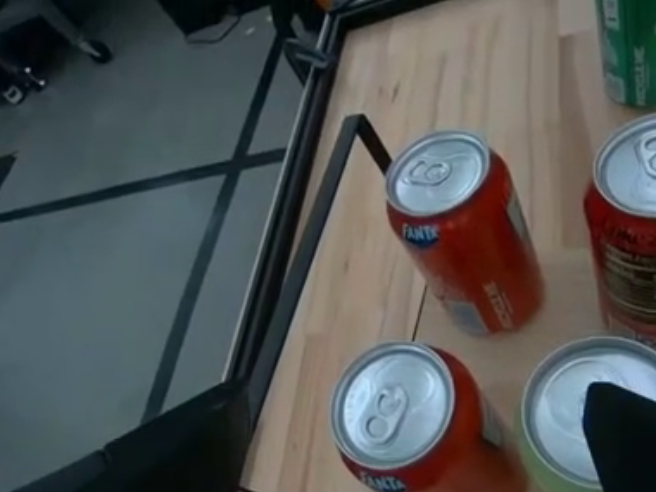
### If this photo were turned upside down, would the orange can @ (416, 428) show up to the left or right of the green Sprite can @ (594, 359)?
Right

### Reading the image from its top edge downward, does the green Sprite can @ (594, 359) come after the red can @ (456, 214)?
Yes

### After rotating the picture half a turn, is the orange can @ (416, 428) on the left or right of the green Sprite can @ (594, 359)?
Right

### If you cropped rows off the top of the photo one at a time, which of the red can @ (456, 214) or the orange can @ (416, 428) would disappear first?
The red can

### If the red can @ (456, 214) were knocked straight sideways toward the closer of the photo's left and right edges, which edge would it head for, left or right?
Right

